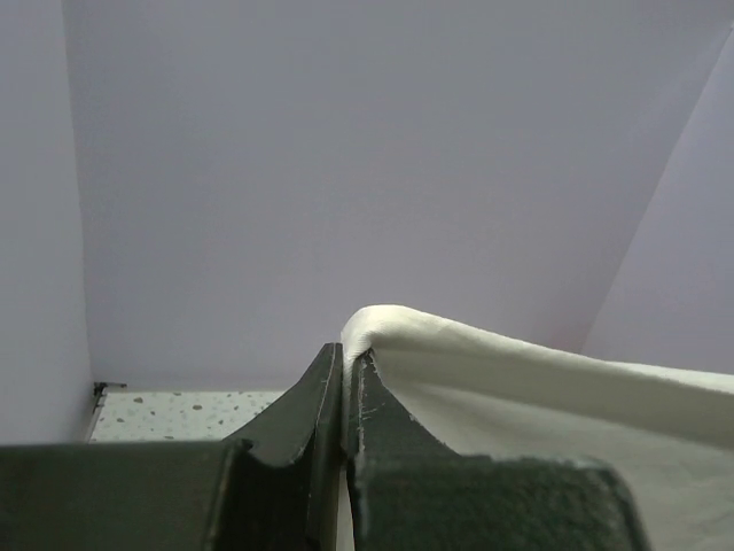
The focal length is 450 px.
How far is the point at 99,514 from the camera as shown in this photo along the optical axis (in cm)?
3.0

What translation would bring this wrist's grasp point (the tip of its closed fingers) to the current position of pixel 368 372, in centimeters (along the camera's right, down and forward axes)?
(0.7, -0.1, -3.5)

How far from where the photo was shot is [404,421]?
0.084 metres

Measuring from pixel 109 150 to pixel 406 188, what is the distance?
20.60 inches

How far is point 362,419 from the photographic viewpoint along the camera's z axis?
0.275 ft

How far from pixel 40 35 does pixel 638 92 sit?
1.028 m

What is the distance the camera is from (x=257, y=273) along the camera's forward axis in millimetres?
890

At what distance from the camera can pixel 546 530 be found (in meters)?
0.029

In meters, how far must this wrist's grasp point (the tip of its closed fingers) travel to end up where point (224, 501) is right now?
0.115

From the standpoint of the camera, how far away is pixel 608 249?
108.5 cm

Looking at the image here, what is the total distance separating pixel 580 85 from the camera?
0.867m

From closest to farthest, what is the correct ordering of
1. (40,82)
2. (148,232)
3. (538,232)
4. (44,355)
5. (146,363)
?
(40,82) → (44,355) → (148,232) → (146,363) → (538,232)

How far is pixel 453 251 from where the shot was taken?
3.208ft

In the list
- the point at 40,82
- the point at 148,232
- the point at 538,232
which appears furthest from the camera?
the point at 538,232

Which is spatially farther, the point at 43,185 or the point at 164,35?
the point at 164,35

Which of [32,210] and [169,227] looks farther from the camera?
[169,227]

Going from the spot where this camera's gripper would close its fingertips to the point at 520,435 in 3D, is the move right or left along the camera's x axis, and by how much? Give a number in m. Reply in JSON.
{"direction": "right", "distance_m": 0.066}

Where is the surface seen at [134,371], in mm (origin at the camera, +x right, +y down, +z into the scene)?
(-499, 192, 923)

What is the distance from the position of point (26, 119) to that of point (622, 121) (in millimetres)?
1030

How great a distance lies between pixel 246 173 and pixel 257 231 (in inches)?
4.38

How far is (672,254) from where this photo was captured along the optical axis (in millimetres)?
993

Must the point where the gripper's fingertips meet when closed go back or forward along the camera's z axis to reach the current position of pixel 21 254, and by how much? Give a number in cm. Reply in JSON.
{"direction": "forward", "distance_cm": 42.1}

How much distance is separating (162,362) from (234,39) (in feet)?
2.091

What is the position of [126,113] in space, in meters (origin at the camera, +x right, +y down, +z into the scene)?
(-0.395, -0.265, 0.706)

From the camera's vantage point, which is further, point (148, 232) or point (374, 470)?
point (148, 232)

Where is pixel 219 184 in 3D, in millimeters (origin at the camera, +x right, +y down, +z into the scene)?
(-276, -169, 793)

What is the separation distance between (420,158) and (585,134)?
1.182 ft
